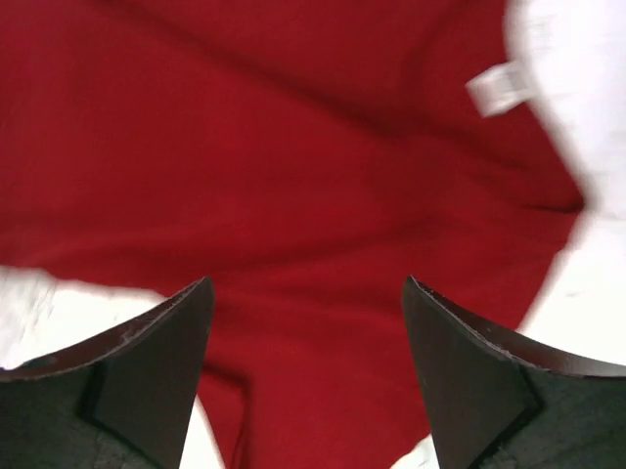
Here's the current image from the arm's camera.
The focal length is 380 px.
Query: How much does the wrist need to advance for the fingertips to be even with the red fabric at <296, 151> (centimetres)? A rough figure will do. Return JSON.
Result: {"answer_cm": 15}
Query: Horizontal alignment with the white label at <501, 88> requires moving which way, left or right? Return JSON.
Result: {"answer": "right"}
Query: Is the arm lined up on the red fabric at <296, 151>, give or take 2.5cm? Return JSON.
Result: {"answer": false}
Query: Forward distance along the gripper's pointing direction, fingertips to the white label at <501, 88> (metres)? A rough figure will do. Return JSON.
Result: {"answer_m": 0.14}
